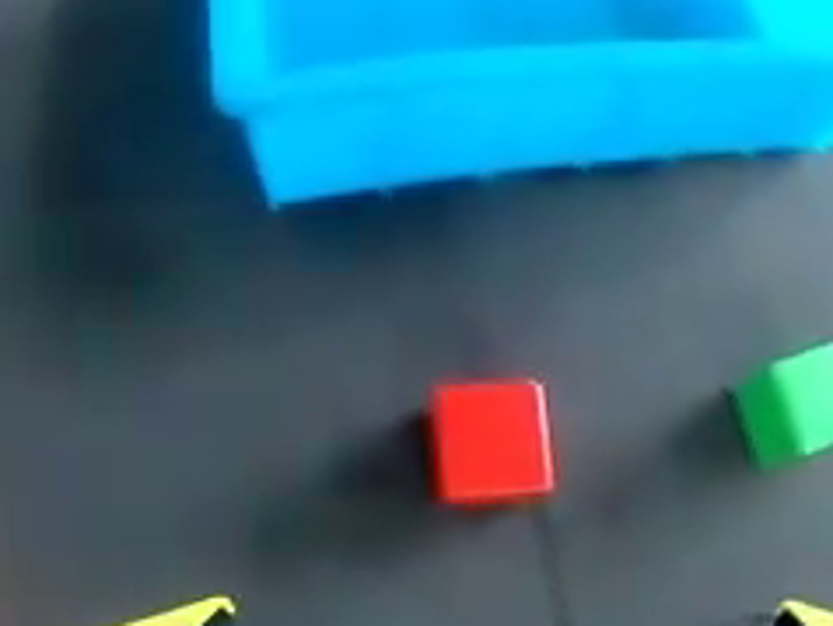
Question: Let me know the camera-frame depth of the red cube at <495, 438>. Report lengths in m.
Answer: 0.195 metres

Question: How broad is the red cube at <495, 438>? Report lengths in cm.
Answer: 3.3 centimetres

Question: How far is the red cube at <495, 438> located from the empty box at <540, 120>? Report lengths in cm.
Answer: 9.5 centimetres

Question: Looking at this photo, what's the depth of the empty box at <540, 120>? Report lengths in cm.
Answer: 21.5 centimetres

